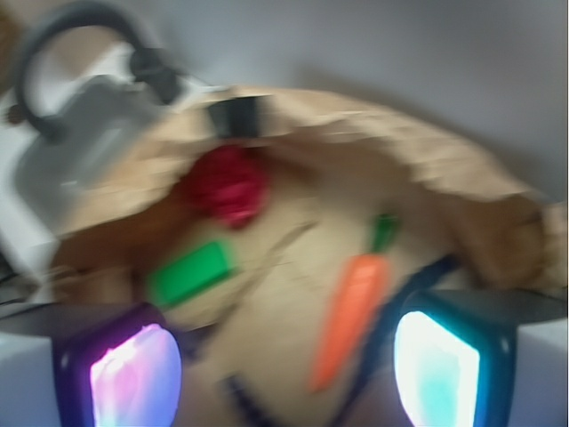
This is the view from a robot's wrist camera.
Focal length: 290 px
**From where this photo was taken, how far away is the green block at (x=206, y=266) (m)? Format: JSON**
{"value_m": 0.218}

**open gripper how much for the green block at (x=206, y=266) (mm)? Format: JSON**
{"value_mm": 29}

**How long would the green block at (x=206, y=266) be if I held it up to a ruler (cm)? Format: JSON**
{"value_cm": 6.9}

